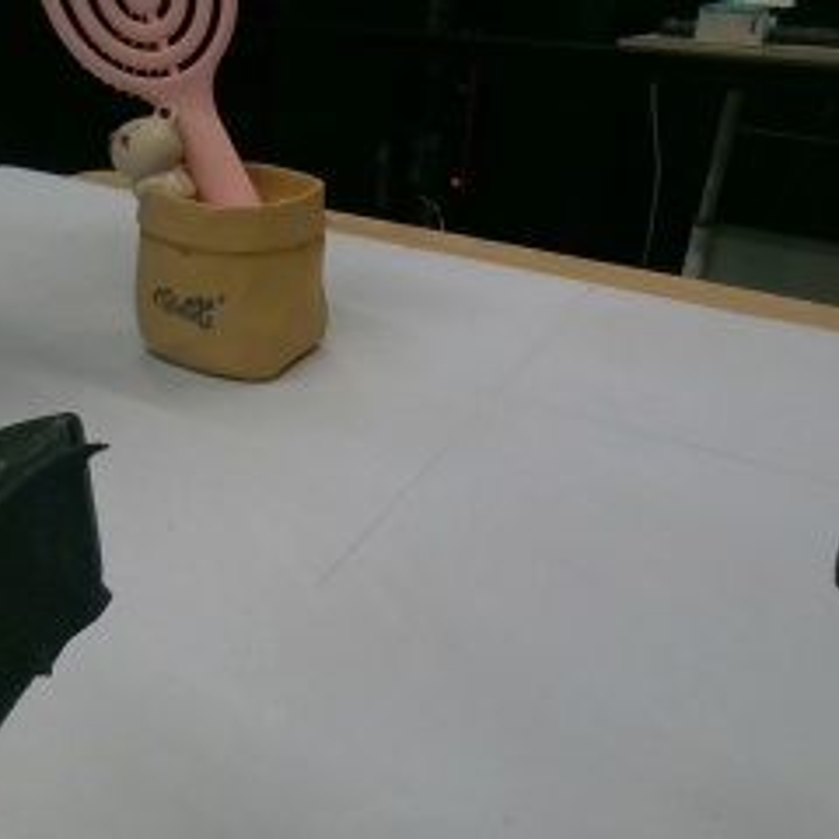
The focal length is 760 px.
- What is the position of the pink hairbrush expressed in the camera frame? Axes: x right, y down, z forward. Answer in mm.
= [-94, -138, 294]
- Roughly where is the small pale figurine relative to the camera, in mm? Use x right, y down, z forward for the axes and give x, y, z.
= [-100, -105, 294]
